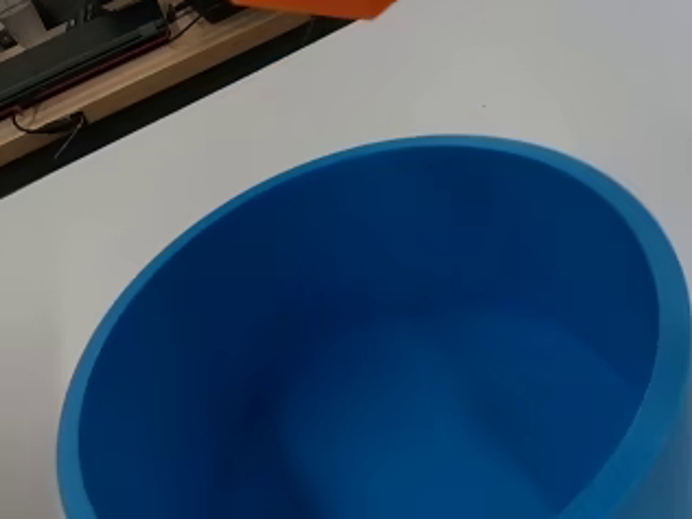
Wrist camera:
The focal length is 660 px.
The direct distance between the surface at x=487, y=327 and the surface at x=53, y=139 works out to 0.951 metres.
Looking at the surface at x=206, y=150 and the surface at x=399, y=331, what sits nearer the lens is the surface at x=399, y=331.
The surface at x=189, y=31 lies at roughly 1.109 metres from the camera.
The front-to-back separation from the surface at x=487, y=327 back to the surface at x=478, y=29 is 0.269 metres.
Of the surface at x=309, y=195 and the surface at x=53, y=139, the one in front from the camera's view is the surface at x=309, y=195.
